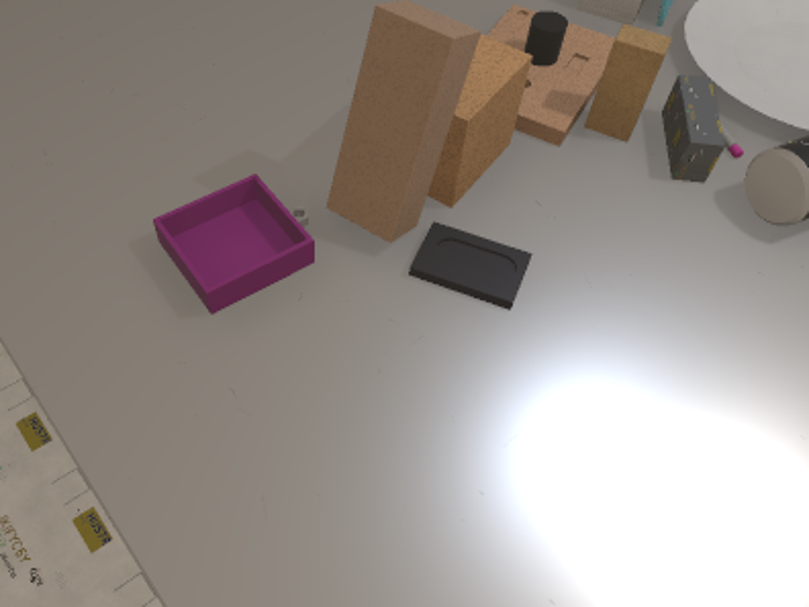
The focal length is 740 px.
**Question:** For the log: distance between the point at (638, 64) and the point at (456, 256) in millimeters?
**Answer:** 234 mm.

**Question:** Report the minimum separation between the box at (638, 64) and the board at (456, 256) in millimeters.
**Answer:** 182 mm.

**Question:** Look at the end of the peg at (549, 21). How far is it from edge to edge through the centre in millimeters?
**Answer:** 35 mm.

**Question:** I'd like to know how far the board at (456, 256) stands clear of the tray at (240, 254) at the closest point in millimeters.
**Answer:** 77 mm.

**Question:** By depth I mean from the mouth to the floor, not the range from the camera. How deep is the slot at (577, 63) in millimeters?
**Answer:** 4 mm.

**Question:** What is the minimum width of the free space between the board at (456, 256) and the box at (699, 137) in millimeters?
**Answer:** 172 mm.

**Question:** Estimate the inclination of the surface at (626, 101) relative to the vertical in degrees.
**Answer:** 0°.

